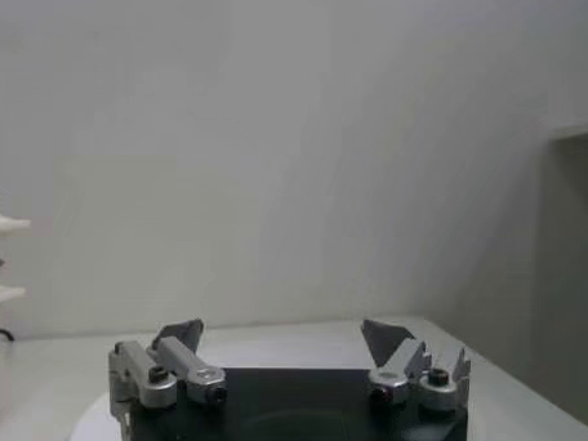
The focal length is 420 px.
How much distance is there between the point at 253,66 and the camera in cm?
64.8

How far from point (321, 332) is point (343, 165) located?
0.263 m

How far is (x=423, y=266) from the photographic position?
73.3cm

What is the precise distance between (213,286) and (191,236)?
0.088m

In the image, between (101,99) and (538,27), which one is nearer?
(101,99)

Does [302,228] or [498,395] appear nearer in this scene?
[498,395]

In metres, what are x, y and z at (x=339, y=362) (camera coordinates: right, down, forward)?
(0.054, 0.171, 0.507)

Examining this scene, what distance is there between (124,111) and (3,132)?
0.599 ft

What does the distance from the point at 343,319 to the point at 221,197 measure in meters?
0.287

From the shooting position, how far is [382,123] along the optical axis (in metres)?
0.696

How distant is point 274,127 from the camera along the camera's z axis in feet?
2.172

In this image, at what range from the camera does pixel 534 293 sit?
2.561 ft

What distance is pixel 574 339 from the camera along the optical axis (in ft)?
2.649

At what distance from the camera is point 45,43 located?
0.594 metres

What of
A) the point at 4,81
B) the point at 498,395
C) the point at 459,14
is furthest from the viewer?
the point at 459,14

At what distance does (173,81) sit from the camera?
0.627 m

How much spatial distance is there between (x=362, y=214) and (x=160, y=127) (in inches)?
13.74

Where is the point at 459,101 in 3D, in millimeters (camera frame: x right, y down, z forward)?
(271, -196, 718)

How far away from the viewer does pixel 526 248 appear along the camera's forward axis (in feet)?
2.522

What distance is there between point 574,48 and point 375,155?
38.9cm

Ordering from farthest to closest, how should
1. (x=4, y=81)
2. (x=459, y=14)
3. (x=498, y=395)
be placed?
(x=459, y=14) > (x=4, y=81) > (x=498, y=395)

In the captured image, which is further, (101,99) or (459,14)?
(459,14)

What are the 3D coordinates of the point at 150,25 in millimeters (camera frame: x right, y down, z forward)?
(-214, -289, 615)
